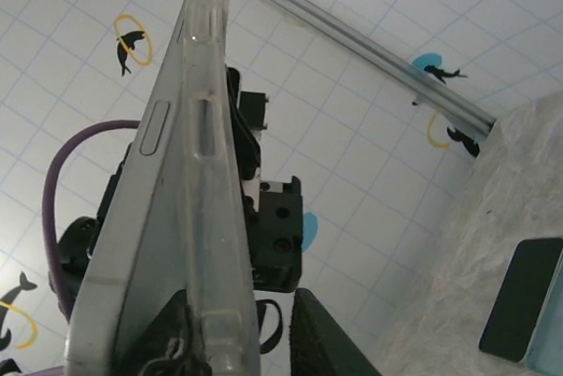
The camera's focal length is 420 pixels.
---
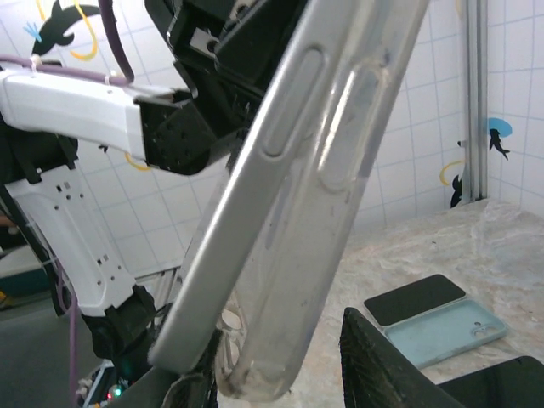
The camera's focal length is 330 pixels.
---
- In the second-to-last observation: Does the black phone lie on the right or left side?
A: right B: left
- A: right
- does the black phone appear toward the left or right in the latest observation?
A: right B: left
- A: right
